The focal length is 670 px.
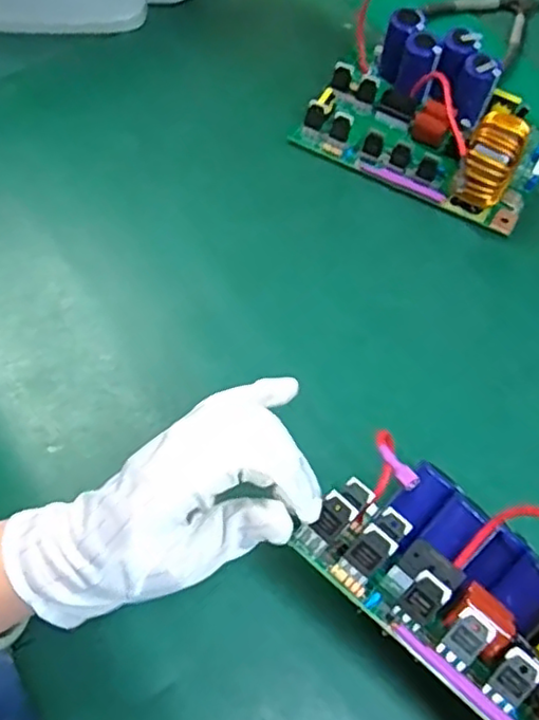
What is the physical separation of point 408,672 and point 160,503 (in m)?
0.187

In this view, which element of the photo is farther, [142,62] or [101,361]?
[142,62]

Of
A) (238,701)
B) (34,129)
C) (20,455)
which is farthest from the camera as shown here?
(34,129)

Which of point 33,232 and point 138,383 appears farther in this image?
point 33,232

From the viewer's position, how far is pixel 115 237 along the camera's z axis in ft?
1.715

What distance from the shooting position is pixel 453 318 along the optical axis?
501mm

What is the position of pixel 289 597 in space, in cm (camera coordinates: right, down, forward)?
(1.2, 14.3, 39.2)

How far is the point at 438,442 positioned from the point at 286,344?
5.03 inches

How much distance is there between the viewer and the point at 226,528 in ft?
0.995

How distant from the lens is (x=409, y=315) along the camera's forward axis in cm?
50.2

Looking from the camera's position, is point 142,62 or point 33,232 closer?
point 33,232

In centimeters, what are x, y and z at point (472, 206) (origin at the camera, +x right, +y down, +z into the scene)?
(15.9, -12.0, 53.7)

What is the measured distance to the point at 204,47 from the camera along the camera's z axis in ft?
2.027

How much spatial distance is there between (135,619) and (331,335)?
0.786 feet

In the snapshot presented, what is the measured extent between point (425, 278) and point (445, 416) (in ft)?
0.364

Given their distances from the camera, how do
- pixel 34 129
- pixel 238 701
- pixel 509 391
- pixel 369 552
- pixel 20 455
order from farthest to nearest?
pixel 34 129 → pixel 509 391 → pixel 20 455 → pixel 238 701 → pixel 369 552

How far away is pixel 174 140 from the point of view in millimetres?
574

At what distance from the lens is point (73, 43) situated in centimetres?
62.1

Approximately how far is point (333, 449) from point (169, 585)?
17.8cm

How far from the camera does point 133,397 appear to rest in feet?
1.499

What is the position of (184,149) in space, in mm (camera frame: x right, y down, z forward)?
(-72, -176, 569)

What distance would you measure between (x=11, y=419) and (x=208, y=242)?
20.2 cm

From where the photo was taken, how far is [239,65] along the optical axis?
0.614m
